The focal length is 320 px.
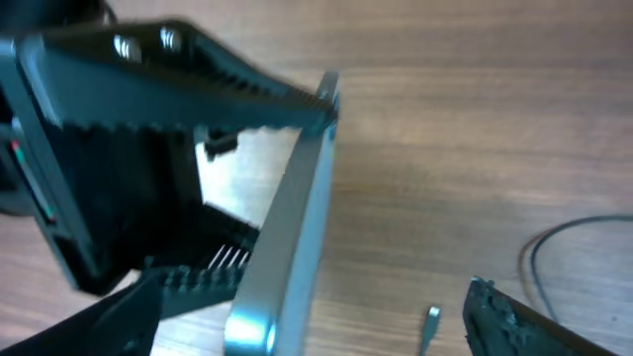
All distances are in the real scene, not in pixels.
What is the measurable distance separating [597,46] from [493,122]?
13.8cm

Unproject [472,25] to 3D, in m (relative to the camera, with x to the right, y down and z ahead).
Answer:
(0.189, -0.181, 0.378)

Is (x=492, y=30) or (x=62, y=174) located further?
(x=492, y=30)

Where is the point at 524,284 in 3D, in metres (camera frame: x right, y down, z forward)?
(0.215, 0.109, 0.324)

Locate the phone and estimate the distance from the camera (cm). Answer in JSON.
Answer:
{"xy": [287, 227], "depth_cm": 6.0}

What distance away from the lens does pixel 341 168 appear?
14.86 inches

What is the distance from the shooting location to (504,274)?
32.8cm

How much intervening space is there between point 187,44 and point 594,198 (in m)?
0.400

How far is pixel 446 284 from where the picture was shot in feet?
1.106

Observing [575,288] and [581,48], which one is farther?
[581,48]

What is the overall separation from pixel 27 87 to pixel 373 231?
0.321 metres

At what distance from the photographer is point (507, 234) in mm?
334

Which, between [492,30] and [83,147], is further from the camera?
[492,30]

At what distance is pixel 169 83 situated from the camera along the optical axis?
89mm

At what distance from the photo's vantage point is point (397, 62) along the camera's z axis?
0.387m

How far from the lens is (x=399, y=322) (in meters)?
0.339

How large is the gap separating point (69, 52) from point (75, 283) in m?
0.098

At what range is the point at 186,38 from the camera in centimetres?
11.5
